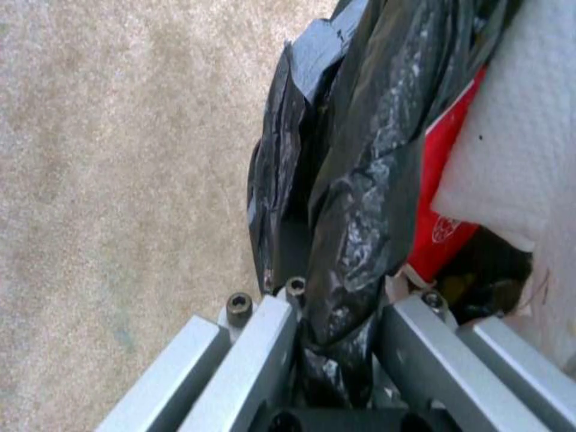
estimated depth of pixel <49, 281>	300 mm
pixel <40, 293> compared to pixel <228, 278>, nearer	pixel <40, 293>
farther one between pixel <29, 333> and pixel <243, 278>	pixel <243, 278>
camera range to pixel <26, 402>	286 mm
